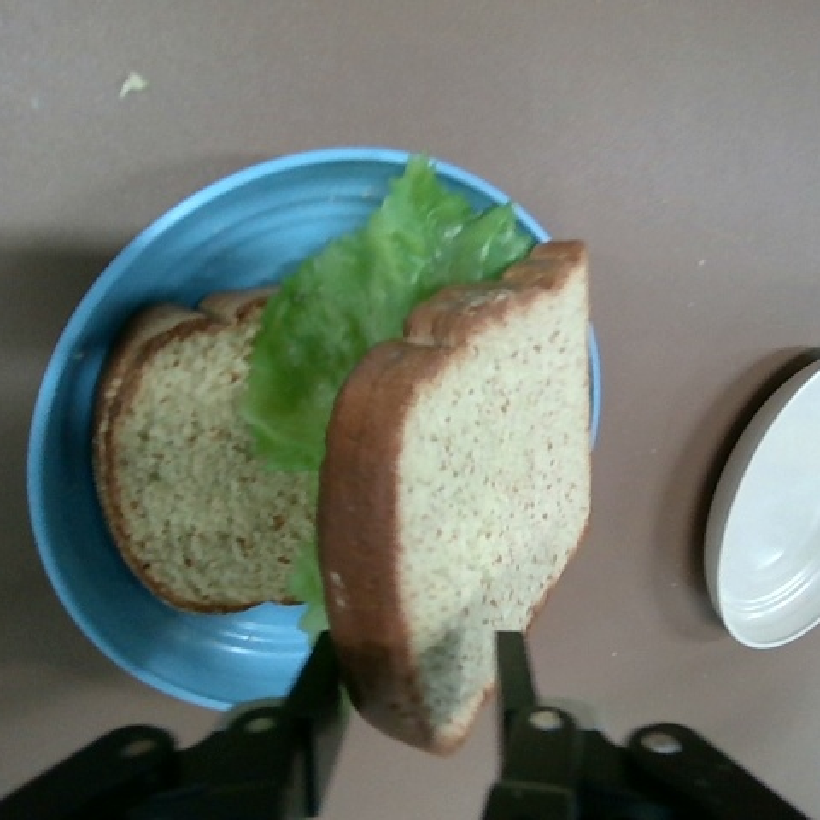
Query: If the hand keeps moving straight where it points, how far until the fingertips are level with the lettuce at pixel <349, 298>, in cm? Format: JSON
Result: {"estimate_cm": 4.2}
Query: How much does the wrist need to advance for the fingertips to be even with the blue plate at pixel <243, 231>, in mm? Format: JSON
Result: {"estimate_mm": 38}
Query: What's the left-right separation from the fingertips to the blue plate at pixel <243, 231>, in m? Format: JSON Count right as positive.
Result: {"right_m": -0.054}
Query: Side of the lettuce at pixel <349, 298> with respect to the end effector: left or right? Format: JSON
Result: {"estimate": "left"}
